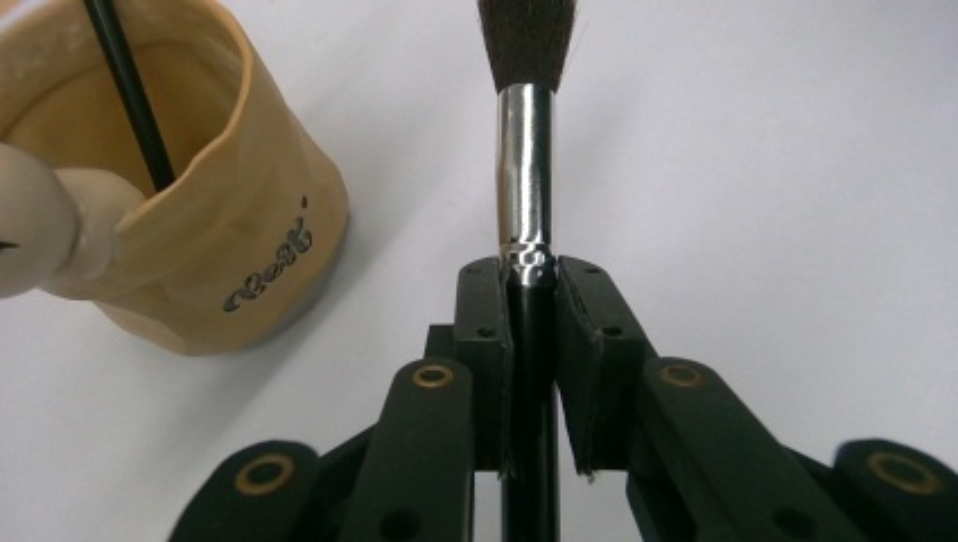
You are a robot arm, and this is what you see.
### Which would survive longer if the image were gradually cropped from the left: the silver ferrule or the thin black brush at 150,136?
the silver ferrule

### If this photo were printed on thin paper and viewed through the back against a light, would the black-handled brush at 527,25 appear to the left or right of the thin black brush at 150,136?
left

